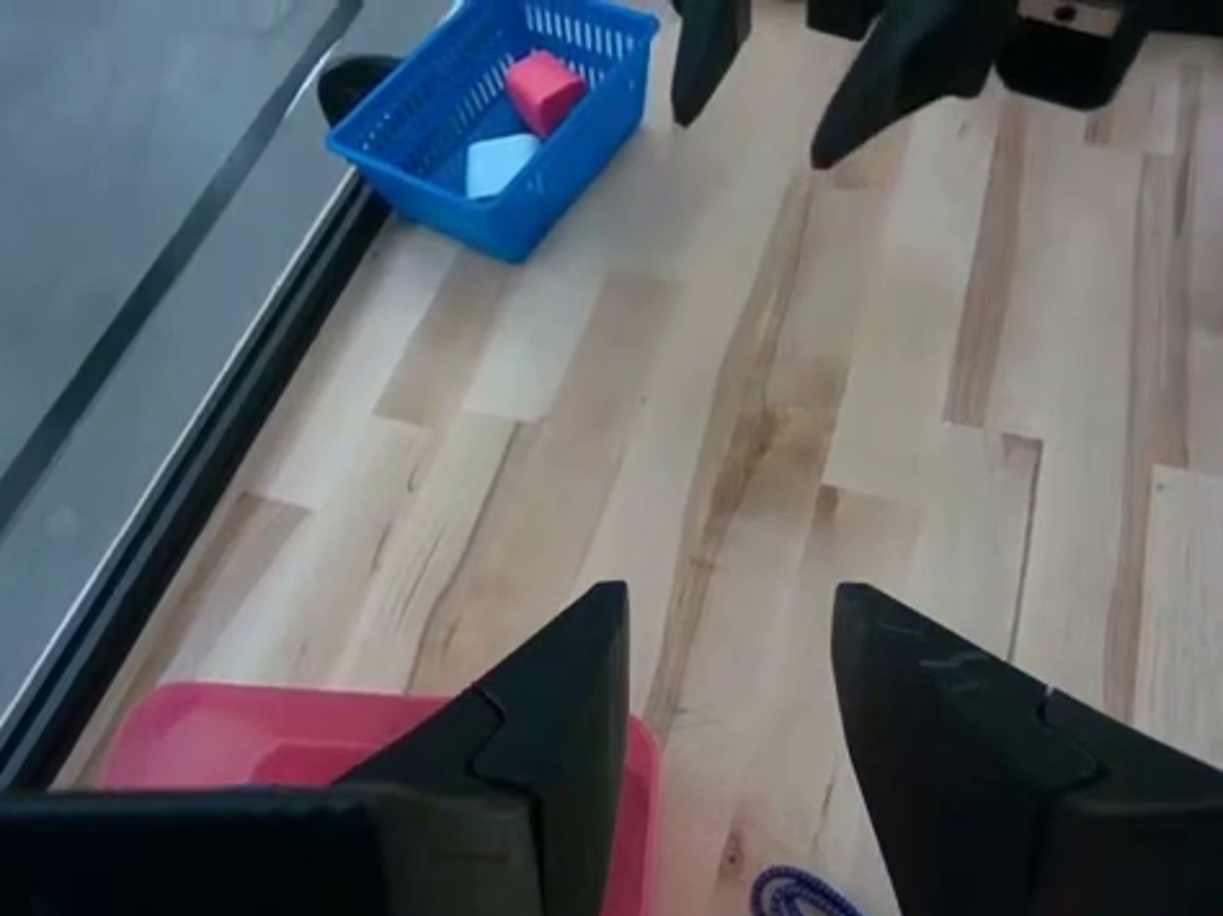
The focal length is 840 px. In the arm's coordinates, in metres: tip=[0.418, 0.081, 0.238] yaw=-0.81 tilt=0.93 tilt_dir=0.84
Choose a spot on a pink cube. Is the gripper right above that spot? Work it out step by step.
Pink cube: at (543, 94)
Spot straight below the gripper: (755, 867)
Error right in the picture: about -0.087 m
Error up in the picture: about 0.361 m
Picture right, in the arm's axes = (cos(yaw), sin(yaw)) = (cos(-0.81), sin(-0.81)) = (0.689, -0.724)
Picture up, in the arm's axes = (-sin(yaw), cos(yaw)) = (0.724, 0.689)
Move = error right * picture right + error up * picture up = -0.087 * (0.689, -0.724) + 0.361 * (0.724, 0.689) = (0.201, 0.312) m
Target = tip + move = (0.418, 0.081) + (0.201, 0.312) = (0.619, 0.393) m
Length of the move = sqrt(0.201^2 + 0.312^2) = 0.371 m
Lined up (within 0.02 m)? 0.371 >= 0.02, so no
